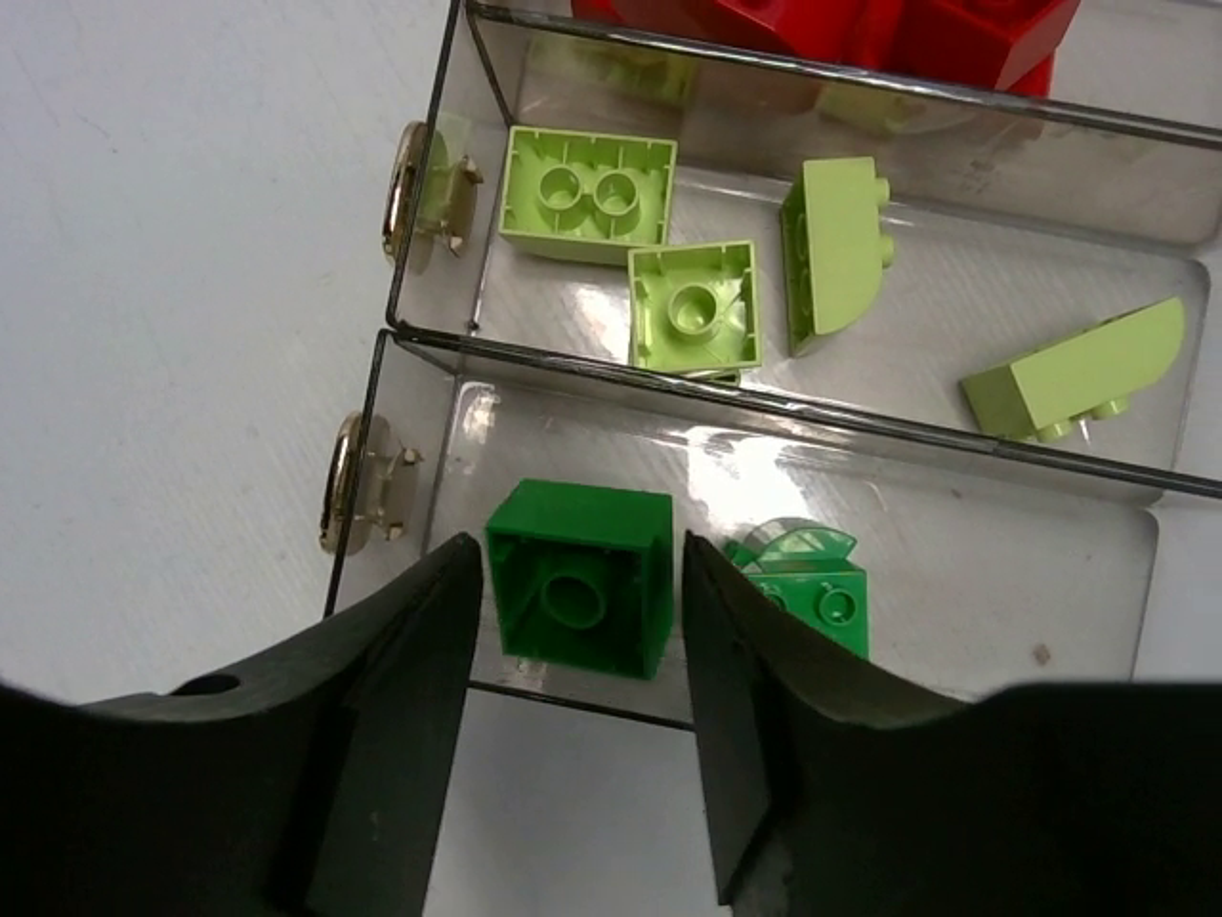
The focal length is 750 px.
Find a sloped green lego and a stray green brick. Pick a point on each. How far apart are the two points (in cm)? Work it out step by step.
Sloped green lego: at (579, 554), depth ≈ 14.9 cm
Stray green brick: at (837, 249), depth ≈ 19.8 cm
Offset across the image ≈ 10.1 cm
Depth offset = 19.8 - 14.9 = 4.9 cm
Distance = √(offset across the image² + depth offset²) = √(10.1² + 4.9²) = 11.2 cm
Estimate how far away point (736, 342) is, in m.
0.19
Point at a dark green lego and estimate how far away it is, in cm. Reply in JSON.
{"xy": [795, 558], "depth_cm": 19.3}
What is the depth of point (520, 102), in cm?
21.6
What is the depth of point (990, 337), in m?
0.23
